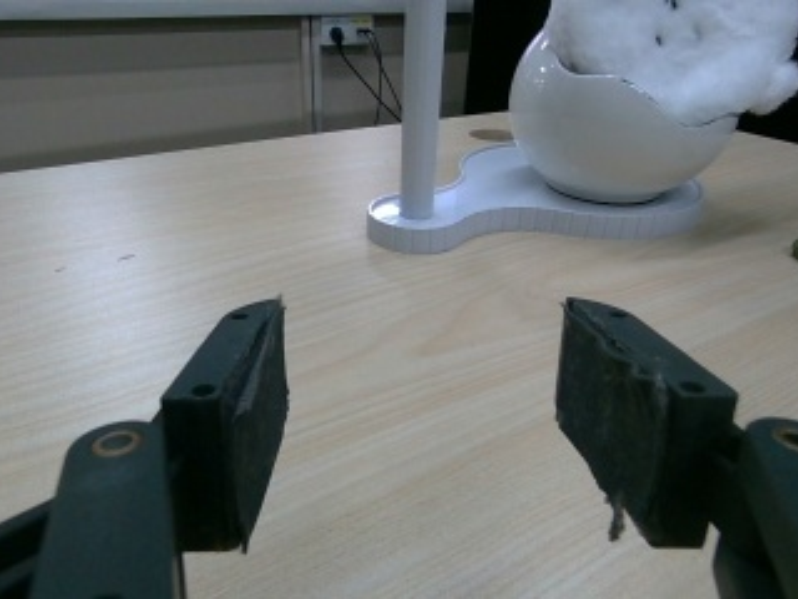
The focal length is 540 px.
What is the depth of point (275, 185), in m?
0.393
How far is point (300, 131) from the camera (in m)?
1.625
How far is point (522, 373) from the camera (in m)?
0.213
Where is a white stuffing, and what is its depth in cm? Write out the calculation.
Position in the image: (699, 51)
Edges: (562, 62), (791, 62)
Apparent size = 791 - 562 = 229 px
True size ~ 13.2 cm
Depth = focal length * true size / apparent size = 540 * 13.2 / 229 = 31.1 cm
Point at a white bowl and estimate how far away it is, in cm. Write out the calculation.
Position in the image: (612, 150)
Edges: (511, 93), (694, 174)
Apparent size = sqrt((694 - 511)**2 + (174 - 93)**2) = 200 px
True size ~ 11.7 cm
Depth = focal length * true size / apparent size = 540 * 11.7 / 200 = 31.6 cm
